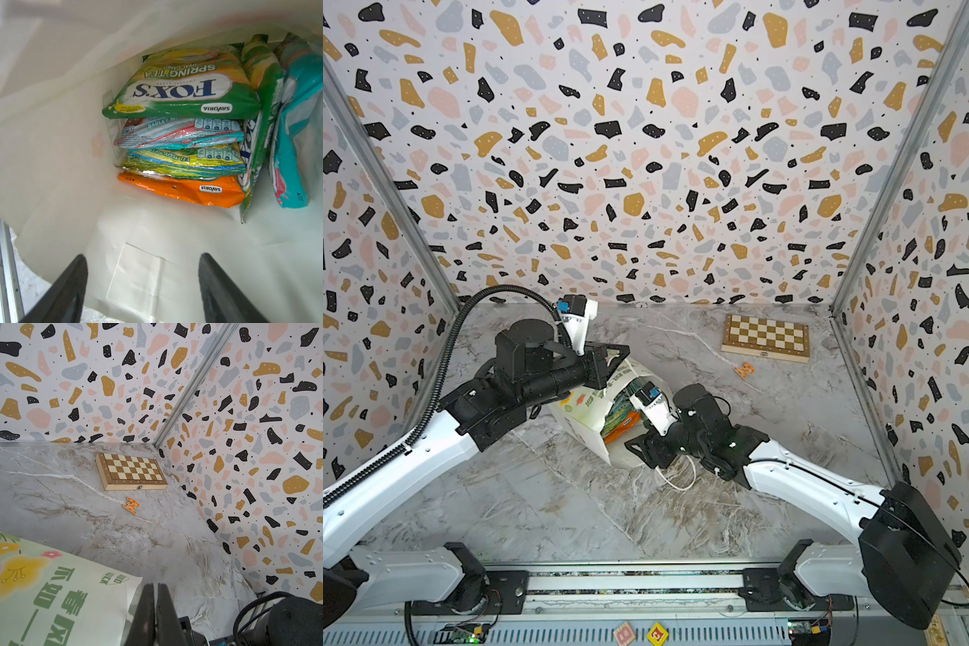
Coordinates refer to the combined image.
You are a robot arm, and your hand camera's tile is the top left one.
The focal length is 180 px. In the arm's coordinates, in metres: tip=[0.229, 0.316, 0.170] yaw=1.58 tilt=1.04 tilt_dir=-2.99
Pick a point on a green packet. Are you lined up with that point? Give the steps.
Green packet: at (182, 83)
Where the gripper would land, going straight down: (162, 270)
Gap right in the picture ≈ 0.038 m
Gap up in the picture ≈ 0.142 m
Picture right, in the arm's axes = (cos(yaw), sin(yaw)) = (cos(1.58), sin(1.58)) = (-0.009, 1.000)
Picture up, in the arm's axes = (-sin(yaw), cos(yaw)) = (-1.000, -0.009)
Move = gap right × picture right + gap up × picture up = 0.038 × (-0.009, 1.000) + 0.142 × (-1.000, -0.009) = (-0.142, 0.037) m
New position = tip + move = (0.229, 0.316) + (-0.142, 0.037) = (0.087, 0.353) m
Length of the move = √((-0.142)² + 0.037²) = 0.147 m
Lined up (within 0.02 m)? 0.147 ≥ 0.02, so no
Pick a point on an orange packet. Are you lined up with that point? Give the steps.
Orange packet: at (182, 189)
Where the gripper would land, going straight down: (162, 270)
Gap right in the picture ≈ 0.027 m
Gap up in the picture ≈ 0.070 m
Picture right, in the arm's axes = (cos(yaw), sin(yaw)) = (cos(1.58), sin(1.58)) = (-0.009, 1.000)
Picture up, in the arm's axes = (-sin(yaw), cos(yaw)) = (-1.000, -0.009)
Move = gap right × picture right + gap up × picture up = 0.027 × (-0.009, 1.000) + 0.070 × (-1.000, -0.009) = (-0.070, 0.026) m
New position = tip + move = (0.229, 0.316) + (-0.070, 0.026) = (0.159, 0.342) m
Length of the move = √((-0.070)² + 0.026²) = 0.075 m
Lined up (within 0.02 m)? 0.075 ≥ 0.02, so no
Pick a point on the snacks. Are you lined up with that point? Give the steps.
Snacks: at (182, 126)
Where the gripper would land, going straight down: (162, 270)
Gap right in the picture ≈ 0.034 m
Gap up in the picture ≈ 0.115 m
Picture right, in the arm's axes = (cos(yaw), sin(yaw)) = (cos(1.58), sin(1.58)) = (-0.009, 1.000)
Picture up, in the arm's axes = (-sin(yaw), cos(yaw)) = (-1.000, -0.009)
Move = gap right × picture right + gap up × picture up = 0.034 × (-0.009, 1.000) + 0.115 × (-1.000, -0.009) = (-0.115, 0.033) m
New position = tip + move = (0.229, 0.316) + (-0.115, 0.033) = (0.114, 0.349) m
Length of the move = √((-0.115)² + 0.033²) = 0.120 m
Lined up (within 0.02 m)? 0.120 ≥ 0.02, so no
